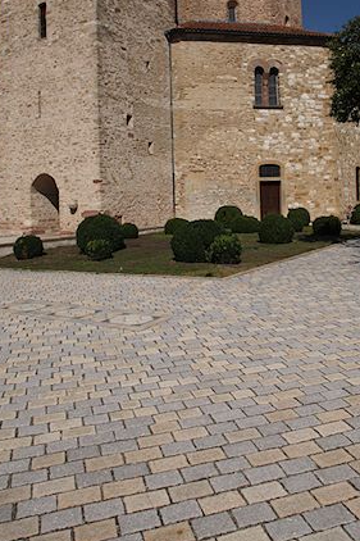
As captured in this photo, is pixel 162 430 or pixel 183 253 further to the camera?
pixel 183 253

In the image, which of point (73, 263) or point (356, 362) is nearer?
point (356, 362)

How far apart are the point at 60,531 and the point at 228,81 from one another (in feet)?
70.3

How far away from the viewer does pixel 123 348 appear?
613 cm

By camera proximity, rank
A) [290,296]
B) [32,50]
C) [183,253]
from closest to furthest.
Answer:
[290,296], [183,253], [32,50]

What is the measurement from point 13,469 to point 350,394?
2.67m

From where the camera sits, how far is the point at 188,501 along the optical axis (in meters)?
3.16

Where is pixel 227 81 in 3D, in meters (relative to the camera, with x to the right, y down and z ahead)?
(2.14, -8.56, 21.80)

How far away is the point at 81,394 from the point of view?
484 centimetres

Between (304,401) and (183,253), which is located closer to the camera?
(304,401)

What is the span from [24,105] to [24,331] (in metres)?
16.0

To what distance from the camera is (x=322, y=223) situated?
692 inches

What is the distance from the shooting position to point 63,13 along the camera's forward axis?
1899 centimetres

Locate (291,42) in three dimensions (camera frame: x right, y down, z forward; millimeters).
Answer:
(5164, -10509, 21804)

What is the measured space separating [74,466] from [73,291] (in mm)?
6600

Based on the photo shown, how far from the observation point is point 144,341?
20.8 feet

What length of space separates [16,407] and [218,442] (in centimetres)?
187

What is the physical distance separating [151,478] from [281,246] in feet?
43.2

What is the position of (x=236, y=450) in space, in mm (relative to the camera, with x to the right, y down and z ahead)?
(391, 1181, 3674)

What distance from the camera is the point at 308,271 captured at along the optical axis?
11128mm

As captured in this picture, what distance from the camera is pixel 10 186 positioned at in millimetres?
21655

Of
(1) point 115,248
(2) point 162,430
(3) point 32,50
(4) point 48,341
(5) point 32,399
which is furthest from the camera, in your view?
(3) point 32,50

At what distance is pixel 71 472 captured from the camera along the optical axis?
358 centimetres
